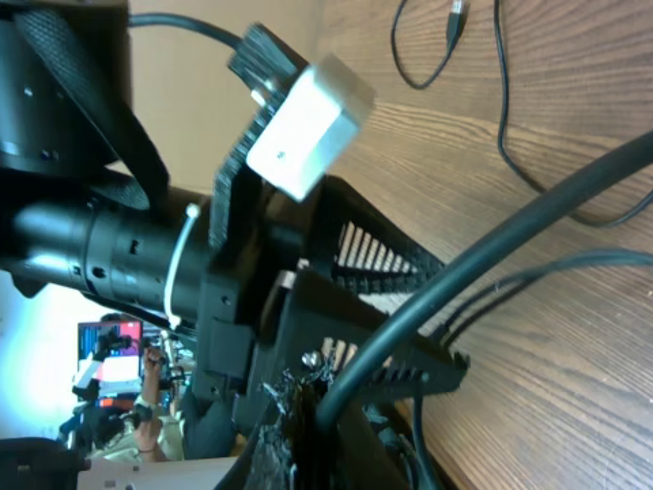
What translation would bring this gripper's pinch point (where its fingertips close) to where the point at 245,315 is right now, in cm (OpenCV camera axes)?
(-2.9, -0.9, 6.8)

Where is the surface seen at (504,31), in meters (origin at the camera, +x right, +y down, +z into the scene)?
(0.172, -0.206, 0.424)

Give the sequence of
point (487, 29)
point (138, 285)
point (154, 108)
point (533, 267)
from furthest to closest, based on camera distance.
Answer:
point (154, 108) → point (487, 29) → point (533, 267) → point (138, 285)

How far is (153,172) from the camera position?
17.6 cm

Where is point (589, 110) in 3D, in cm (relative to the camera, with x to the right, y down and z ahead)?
(20.7, -10.5, 34.3)

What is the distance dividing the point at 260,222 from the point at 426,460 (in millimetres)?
413

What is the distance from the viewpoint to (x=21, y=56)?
0.14m

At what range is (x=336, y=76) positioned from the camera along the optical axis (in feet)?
0.47

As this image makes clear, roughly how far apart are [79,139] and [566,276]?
1.158ft

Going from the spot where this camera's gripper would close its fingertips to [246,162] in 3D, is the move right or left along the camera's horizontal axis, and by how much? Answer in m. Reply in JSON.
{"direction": "left", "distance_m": 0.028}

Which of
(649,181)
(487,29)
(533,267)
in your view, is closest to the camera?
(649,181)

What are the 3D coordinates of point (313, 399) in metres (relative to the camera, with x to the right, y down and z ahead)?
(-0.002, 0.029, 0.082)

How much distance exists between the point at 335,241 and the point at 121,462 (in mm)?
280

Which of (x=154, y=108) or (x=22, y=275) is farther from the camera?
(x=154, y=108)

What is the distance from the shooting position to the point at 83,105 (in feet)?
0.49

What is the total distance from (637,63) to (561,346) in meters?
0.22

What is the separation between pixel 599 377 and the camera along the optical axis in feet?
1.09

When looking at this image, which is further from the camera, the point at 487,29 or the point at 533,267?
the point at 487,29

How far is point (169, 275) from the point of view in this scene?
0.580 ft

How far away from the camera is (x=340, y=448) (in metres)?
0.07

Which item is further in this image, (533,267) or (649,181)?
(533,267)

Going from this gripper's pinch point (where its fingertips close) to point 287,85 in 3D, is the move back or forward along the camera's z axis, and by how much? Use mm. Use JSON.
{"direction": "forward", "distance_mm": 51}

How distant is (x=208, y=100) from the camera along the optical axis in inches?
31.78

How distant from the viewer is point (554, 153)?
1.217 ft

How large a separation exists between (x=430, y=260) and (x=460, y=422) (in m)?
0.31

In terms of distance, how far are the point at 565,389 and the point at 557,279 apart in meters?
0.09

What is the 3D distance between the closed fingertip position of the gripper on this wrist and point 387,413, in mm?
486
